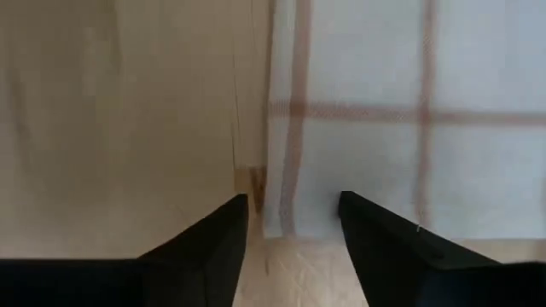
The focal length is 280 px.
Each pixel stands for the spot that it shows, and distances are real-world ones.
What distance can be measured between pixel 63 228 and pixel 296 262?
4.23 inches

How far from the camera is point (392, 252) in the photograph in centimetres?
7.1

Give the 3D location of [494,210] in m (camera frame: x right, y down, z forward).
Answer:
(0.101, 0.025, 0.125)

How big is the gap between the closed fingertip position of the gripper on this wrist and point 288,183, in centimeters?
1.6

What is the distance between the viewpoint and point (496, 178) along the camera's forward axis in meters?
0.124

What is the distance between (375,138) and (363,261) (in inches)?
2.19

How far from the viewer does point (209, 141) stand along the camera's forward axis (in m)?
0.121

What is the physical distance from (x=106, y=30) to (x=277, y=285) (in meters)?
0.135

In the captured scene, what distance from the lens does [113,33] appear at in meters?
0.116

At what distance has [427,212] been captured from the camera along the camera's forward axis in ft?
0.411

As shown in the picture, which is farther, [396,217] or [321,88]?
[321,88]

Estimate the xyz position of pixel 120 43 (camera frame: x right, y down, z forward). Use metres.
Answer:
(-0.066, -0.048, 0.116)

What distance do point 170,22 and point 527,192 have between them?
175mm

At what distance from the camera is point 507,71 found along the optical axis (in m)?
0.119

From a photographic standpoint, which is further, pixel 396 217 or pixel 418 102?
pixel 418 102

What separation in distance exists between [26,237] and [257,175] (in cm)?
10.9

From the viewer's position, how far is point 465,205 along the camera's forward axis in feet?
0.410

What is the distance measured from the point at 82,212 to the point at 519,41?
0.206 m

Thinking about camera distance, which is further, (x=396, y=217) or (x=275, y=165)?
(x=275, y=165)

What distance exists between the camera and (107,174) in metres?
0.122

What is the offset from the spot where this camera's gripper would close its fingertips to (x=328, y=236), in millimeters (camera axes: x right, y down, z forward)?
(14, 18, 17)

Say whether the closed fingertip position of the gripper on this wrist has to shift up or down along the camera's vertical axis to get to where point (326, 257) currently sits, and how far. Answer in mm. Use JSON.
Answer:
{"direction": "down", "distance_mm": 28}

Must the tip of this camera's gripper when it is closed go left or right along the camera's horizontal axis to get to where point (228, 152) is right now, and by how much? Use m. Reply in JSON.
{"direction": "left", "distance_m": 0.031}

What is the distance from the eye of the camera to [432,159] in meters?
0.123

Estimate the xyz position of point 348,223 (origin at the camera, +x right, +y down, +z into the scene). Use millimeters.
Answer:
(26, 24, 100)
